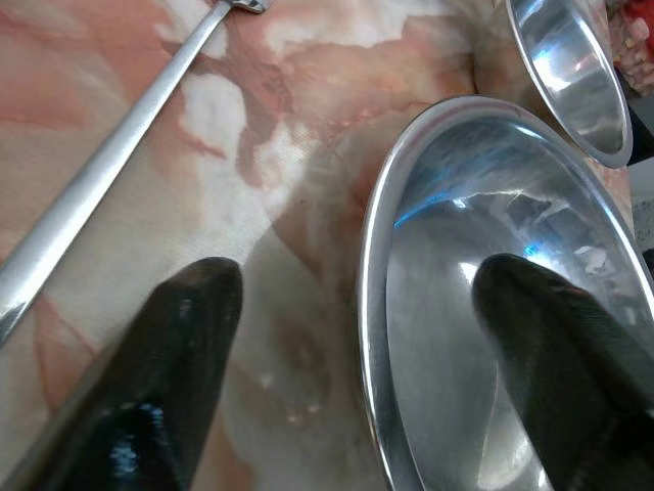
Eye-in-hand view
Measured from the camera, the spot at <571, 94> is 258 mm away.
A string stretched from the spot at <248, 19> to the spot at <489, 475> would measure 188 mm.
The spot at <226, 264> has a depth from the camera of 94 mm.
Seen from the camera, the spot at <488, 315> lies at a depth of 95 mm.
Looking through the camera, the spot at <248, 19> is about 154 mm away.
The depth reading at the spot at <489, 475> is 147 mm.
